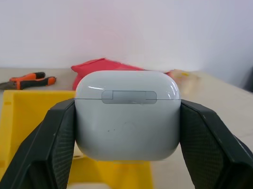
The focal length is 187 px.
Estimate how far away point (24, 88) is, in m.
0.436
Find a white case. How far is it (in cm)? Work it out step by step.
Pixel: (127, 115)
Edges: (76, 115), (179, 115)
Size in pixels = 179 - 76 = 103 px
Real size ~ 4.9 cm
Distance from the camera = focal length * real size / size in pixels = 187 * 4.9 / 103 = 8.9 cm
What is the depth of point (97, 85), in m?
0.087
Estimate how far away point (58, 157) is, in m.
0.063
